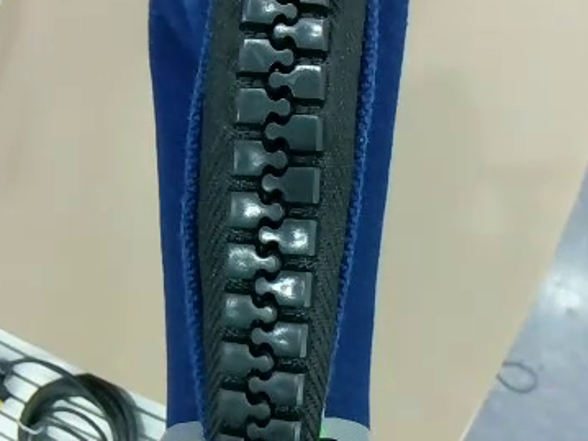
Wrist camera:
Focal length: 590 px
Q: Guess how far the spot at (277, 341) is from the lens. Tell me briefly.
A: Approximately 0.077 m.
Q: Which is farther from the spot the photo was taken from, the spot at (238, 123) or the spot at (554, 346)? Tell me briefly.
A: the spot at (554, 346)
Q: Where along the depth axis is the pouch at (275, 195), counting from the camera? Answer in a sentence.
A: That's 0.074 m.
